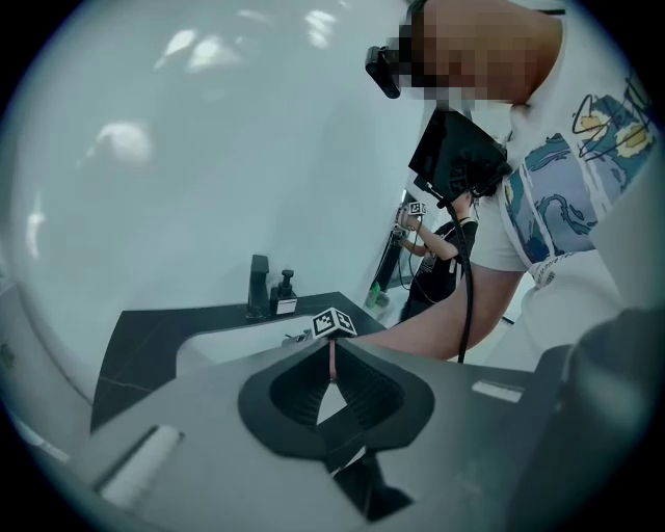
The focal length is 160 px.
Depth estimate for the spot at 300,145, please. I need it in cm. Close to 39.1 centimetres.
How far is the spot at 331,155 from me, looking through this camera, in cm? Its depth is about 45.9 centimetres.
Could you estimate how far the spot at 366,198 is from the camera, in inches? Approximately 24.6 inches.
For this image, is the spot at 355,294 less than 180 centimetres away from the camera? Yep
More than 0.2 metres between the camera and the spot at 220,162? Yep
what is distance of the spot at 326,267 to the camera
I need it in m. 0.643 metres from the camera.
